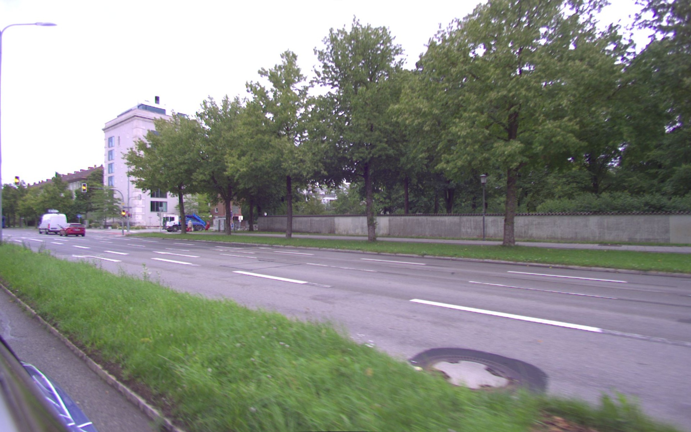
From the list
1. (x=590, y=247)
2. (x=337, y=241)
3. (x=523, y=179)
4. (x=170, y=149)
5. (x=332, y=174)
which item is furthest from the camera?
(x=523, y=179)

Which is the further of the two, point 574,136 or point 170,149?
point 170,149

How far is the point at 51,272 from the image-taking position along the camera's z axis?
740 cm

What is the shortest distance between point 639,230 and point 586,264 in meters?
14.2

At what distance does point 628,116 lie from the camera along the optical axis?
14.9 m

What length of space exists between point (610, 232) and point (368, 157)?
56.7 ft

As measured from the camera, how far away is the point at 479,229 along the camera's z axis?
28.8 metres

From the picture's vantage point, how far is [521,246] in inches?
677

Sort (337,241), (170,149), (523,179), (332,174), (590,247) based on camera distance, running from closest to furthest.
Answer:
(590,247) < (332,174) < (337,241) < (170,149) < (523,179)

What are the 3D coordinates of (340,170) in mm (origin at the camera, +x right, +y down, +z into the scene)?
(6, -2961, 24389)

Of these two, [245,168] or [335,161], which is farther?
[245,168]

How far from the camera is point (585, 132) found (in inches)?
609

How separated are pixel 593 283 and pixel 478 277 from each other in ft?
8.76

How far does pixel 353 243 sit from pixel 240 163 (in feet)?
30.4

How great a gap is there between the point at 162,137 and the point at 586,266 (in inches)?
1416

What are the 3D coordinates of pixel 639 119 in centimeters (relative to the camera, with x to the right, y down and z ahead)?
(1128, -349, 1353)

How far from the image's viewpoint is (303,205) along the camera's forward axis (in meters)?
50.8

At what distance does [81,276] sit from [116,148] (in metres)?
83.9

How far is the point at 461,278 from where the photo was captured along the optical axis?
9824 millimetres

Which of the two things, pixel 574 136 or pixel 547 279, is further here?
pixel 574 136

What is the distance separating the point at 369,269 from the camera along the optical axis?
11.6m

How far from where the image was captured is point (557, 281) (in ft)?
30.3

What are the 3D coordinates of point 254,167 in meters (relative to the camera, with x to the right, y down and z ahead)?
(-5.81, -3.13, 24.50)
